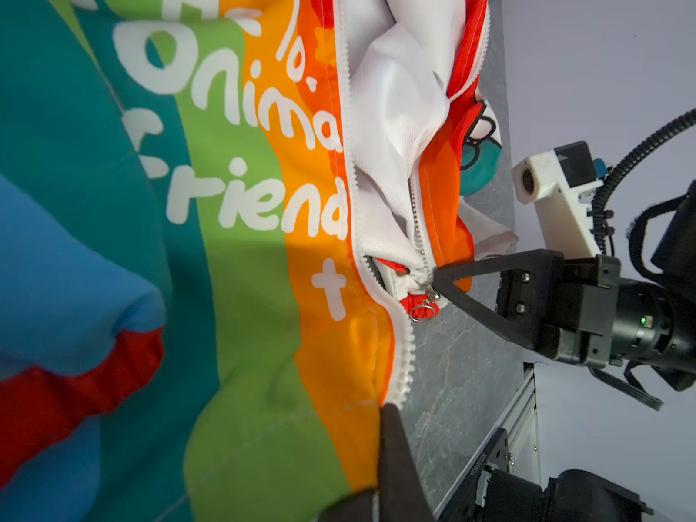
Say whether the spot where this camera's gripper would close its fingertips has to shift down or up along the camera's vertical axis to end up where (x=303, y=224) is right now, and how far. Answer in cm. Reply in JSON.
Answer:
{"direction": "up", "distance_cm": 6.7}

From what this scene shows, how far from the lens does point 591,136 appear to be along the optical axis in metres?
0.476

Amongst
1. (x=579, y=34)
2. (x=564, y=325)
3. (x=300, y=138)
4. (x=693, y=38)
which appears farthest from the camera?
(x=579, y=34)

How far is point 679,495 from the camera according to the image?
43.9 centimetres

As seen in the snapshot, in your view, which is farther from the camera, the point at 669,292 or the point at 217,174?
the point at 669,292

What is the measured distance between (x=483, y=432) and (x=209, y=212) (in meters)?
0.407

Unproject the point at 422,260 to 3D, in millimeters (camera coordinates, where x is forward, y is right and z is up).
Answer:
(215, 56, 0)

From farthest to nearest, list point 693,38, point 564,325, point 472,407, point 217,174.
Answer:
1. point 693,38
2. point 472,407
3. point 564,325
4. point 217,174

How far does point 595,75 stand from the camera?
0.469 meters

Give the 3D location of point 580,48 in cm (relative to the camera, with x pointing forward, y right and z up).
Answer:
(48.2, 41.2, 35.2)

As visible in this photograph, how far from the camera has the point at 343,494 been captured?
6.2cm

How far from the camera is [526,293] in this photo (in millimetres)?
197

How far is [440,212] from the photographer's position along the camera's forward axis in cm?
21.0

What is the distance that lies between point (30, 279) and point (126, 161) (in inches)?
1.47

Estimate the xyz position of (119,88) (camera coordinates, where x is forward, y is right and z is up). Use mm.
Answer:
(92, -68, 48)

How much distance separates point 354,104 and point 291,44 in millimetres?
49

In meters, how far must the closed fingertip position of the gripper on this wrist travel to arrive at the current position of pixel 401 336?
0.039

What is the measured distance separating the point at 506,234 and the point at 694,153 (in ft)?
1.362

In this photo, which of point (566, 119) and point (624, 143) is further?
point (566, 119)

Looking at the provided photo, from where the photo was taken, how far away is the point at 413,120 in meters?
0.200

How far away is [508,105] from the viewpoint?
55.5cm

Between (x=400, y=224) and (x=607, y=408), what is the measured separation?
580 millimetres

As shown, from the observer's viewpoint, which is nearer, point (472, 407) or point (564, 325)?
point (564, 325)

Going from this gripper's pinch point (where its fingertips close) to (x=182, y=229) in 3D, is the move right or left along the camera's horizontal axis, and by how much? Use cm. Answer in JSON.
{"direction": "left", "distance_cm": 6.4}

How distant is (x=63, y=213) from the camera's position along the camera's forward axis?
0.076 m

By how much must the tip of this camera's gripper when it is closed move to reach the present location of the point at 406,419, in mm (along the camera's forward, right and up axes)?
(154, 45, -77)

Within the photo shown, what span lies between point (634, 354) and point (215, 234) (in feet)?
0.860
